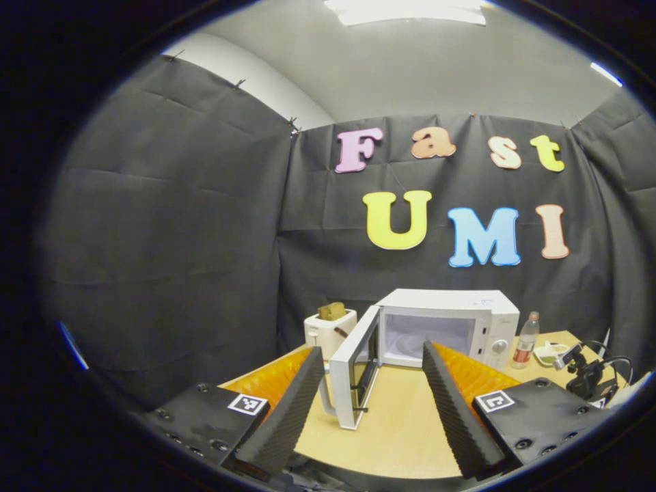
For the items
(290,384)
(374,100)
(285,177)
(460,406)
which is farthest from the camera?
(374,100)

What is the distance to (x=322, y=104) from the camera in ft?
8.53

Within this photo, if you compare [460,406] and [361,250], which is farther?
[361,250]

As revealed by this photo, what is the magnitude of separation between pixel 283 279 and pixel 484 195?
1222 millimetres

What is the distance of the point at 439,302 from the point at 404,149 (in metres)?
1.01

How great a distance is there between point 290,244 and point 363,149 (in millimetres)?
793

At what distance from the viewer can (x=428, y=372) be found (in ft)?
0.36

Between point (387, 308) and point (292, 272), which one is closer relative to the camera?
point (387, 308)

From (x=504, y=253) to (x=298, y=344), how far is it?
4.251 ft

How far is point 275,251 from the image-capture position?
1252 mm

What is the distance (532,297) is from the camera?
680 mm

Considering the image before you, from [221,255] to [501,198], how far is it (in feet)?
4.69

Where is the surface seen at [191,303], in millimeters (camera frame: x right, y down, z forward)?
(-618, 275, 801)

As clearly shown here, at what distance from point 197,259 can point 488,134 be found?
1725 mm

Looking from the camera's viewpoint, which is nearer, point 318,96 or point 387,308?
point 387,308

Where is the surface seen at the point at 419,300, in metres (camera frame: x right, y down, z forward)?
(0.300, 0.207, 0.659)

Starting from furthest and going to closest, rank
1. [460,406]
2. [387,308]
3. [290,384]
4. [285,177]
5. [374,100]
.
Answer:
[374,100] → [285,177] → [387,308] → [290,384] → [460,406]

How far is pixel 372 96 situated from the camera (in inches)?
84.79

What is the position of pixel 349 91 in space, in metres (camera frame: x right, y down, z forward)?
(0.146, -2.297, 2.197)

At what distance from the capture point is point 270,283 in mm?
1188

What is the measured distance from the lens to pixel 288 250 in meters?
1.25

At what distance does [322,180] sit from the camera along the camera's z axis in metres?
1.29

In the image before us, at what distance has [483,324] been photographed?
0.47 m
